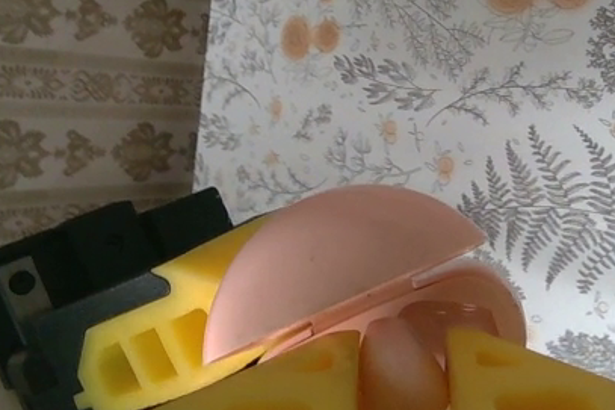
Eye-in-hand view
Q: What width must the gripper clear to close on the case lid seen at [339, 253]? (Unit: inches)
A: around 0.8 inches
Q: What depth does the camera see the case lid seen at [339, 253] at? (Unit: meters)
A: around 0.083 meters
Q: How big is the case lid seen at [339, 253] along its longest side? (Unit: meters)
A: around 0.039 meters
